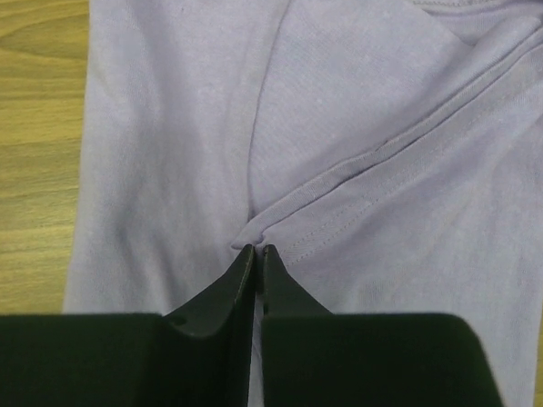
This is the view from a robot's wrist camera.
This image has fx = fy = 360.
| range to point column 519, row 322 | 169 mm |
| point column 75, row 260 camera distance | 153 mm |
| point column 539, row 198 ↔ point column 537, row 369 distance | 85 mm |
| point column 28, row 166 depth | 157 mm |
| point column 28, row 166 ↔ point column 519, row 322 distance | 239 mm |
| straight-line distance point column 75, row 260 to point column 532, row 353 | 217 mm |
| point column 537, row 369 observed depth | 174 mm |
